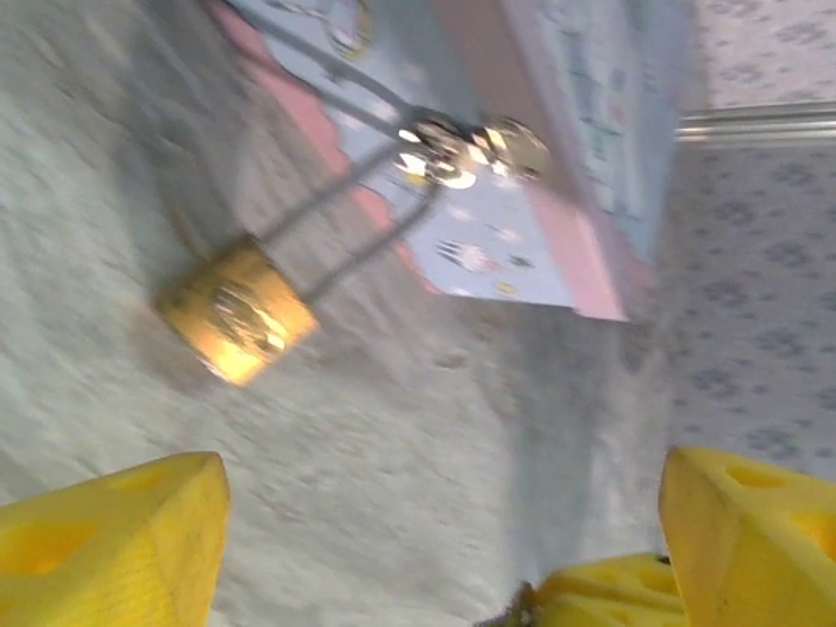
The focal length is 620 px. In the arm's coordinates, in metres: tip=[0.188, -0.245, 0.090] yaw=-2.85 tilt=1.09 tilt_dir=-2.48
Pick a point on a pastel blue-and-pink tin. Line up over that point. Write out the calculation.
Pastel blue-and-pink tin: at (550, 46)
Spot straight below the gripper: (123, 394)
Gap right in the picture ≈ 0.053 m
Gap up in the picture ≈ 0.074 m
Picture right, in the arm's axes = (cos(yaw), sin(yaw)) = (cos(-2.85), sin(-2.85)) = (-0.958, -0.287)
Picture up, in the arm's axes = (-sin(yaw), cos(yaw)) = (0.287, -0.958)
Move = gap right · picture right + gap up · picture up = 0.053 · (-0.958, -0.287) + 0.074 · (0.287, -0.958) = (-0.030, -0.086) m
Target = tip + move = (0.188, -0.245) + (-0.030, -0.086) = (0.158, -0.331) m
Length of the move = √((-0.030)² + (-0.086)²) = 0.091 m
Already lined up (within 0.02 m)? 0.091 ≥ 0.02, so no
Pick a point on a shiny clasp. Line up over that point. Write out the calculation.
Shiny clasp: at (464, 153)
Spot straight below the gripper: (123, 394)
Gap right in the picture ≈ 0.059 m
Gap up in the picture ≈ 0.052 m
Picture right, in the arm's axes = (cos(yaw), sin(yaw)) = (cos(-2.85), sin(-2.85)) = (-0.958, -0.287)
Picture up, in the arm's axes = (-sin(yaw), cos(yaw)) = (0.287, -0.958)
Move = gap right · picture right + gap up · picture up = 0.059 · (-0.958, -0.287) + 0.052 · (0.287, -0.958) = (-0.042, -0.067) m
Target = tip + move = (0.188, -0.245) + (-0.042, -0.067) = (0.146, -0.312) m
Length of the move = √((-0.042)² + (-0.067)²) = 0.079 m
Already lined up (within 0.02 m)? 0.079 ≥ 0.02, so no
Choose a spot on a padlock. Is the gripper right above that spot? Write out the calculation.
Padlock: at (239, 313)
Spot straight below the gripper: (123, 394)
Gap right in the picture ≈ 0.018 m
Gap up in the picture ≈ 0.017 m
Picture right, in the arm's axes = (cos(yaw), sin(yaw)) = (cos(-2.85), sin(-2.85)) = (-0.958, -0.287)
Picture up, in the arm's axes = (-sin(yaw), cos(yaw)) = (0.287, -0.958)
Move = gap right · picture right + gap up · picture up = 0.018 · (-0.958, -0.287) + 0.017 · (0.287, -0.958) = (-0.012, -0.021) m
Target = tip + move = (0.188, -0.245) + (-0.012, -0.021) = (0.176, -0.266) m
Length of the move = √((-0.012)² + (-0.021)²) = 0.024 m
Lined up (within 0.02 m)? 0.024 ≥ 0.02, so no
